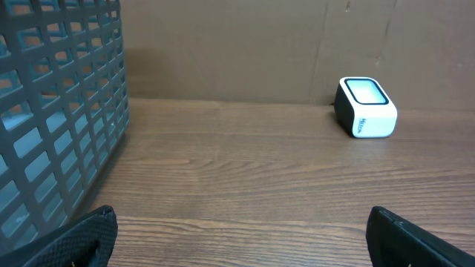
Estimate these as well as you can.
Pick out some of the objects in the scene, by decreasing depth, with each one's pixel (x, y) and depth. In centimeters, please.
1. white and black cube device: [363, 108], 45.6 cm
2. blue plastic basket: [64, 107], 22.2 cm

